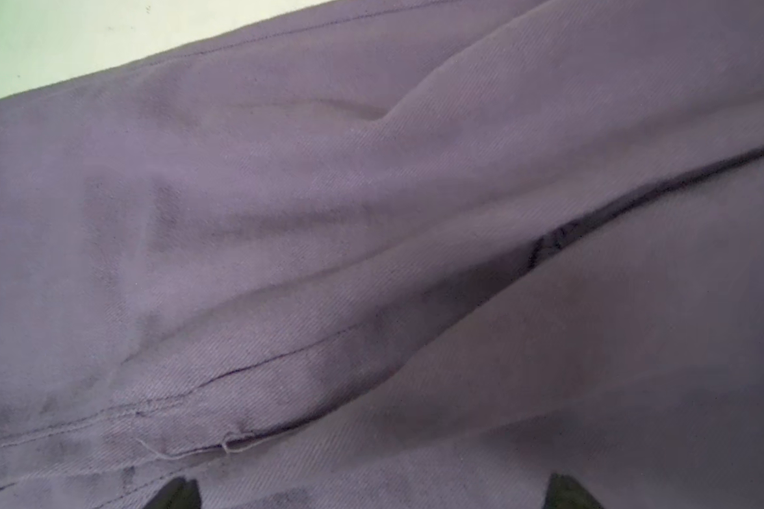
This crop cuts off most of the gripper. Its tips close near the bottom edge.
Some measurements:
left or right from the jaws to the trousers @ column 425, row 243 = right
the trousers @ column 425, row 243 forward offset from the fingertips along the tool axis (centimeters) = 8.6
the trousers @ column 425, row 243 vertical misalignment, end effector frame (centimeters) = up: 1.7
